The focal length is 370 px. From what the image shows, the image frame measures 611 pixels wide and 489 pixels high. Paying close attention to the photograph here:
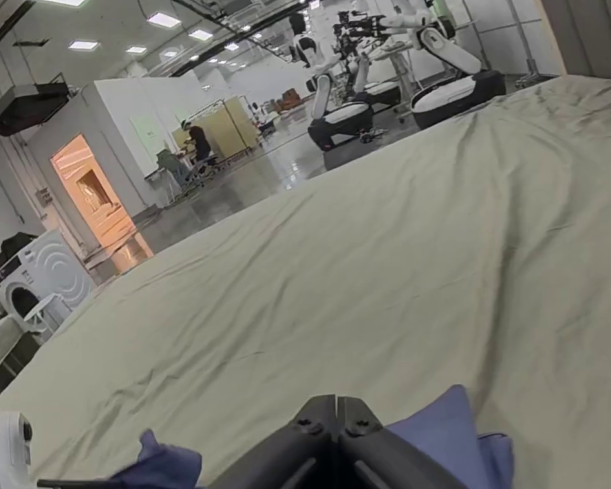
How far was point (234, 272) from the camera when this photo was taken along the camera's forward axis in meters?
0.732

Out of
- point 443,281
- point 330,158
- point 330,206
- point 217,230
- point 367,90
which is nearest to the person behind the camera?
point 443,281

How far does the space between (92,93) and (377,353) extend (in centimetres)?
814.3

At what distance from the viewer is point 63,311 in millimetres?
2273

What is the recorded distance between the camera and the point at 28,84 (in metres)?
5.246

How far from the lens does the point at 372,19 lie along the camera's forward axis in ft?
6.921

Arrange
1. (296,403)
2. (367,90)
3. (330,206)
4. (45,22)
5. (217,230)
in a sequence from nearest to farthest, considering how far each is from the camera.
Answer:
(296,403)
(330,206)
(217,230)
(367,90)
(45,22)

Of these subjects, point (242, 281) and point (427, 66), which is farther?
point (427, 66)

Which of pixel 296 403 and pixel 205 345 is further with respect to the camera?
pixel 205 345

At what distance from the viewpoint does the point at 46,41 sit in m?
6.433

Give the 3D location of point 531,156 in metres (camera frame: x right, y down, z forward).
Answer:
(0.385, -0.153, 0.541)

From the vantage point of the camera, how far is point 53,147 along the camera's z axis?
674.7 cm

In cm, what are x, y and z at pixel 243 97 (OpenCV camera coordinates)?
(-142.3, -328.9, 778.8)

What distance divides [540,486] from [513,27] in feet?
12.491

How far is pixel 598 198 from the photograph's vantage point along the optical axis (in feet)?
1.163

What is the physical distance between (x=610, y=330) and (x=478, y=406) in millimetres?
125

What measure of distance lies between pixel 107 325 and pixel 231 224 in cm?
46.6

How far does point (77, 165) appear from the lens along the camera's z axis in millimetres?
7069

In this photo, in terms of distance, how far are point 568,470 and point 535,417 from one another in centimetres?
4.9

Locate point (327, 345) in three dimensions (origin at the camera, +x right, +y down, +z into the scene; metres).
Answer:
(0.023, 0.110, 0.391)

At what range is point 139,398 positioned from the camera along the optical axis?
1.548 feet

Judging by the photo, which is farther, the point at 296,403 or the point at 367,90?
the point at 367,90

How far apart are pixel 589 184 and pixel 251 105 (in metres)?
8.298
